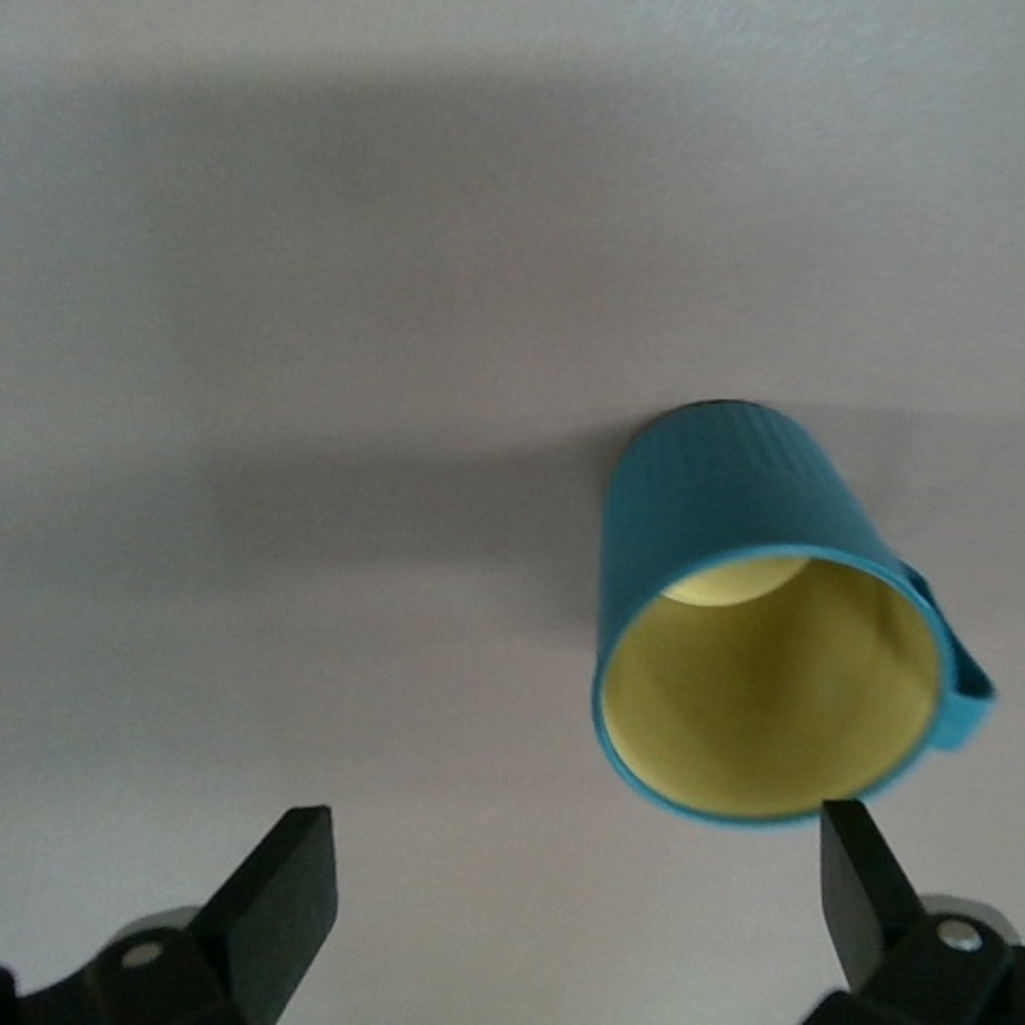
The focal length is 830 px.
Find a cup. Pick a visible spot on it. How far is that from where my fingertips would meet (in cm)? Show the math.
Where the fingertips would meet: pixel (578, 816), depth ≈ 16.4 cm
Cup: pixel (782, 663), depth ≈ 25.0 cm
Forward = object depth − fingertip depth = 25.0 − 16.4 = 8.6 cm
Right of the fingertips ≈ 5.6 cm
Down from the fingertips ≈ -1.5 cm
Straight-line distance = √(forward² + right² + down²) = √(8.6² + 5.6² + (-1.5)²) = 10.4 cm
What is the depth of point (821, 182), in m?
0.221
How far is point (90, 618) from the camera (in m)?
0.277
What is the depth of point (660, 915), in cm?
35.8
